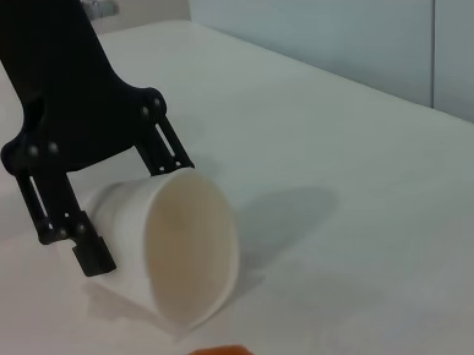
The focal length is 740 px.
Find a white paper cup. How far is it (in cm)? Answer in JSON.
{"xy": [165, 244], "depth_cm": 37.4}
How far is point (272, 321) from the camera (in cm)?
38.4
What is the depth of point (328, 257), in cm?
43.6
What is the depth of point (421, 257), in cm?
43.1
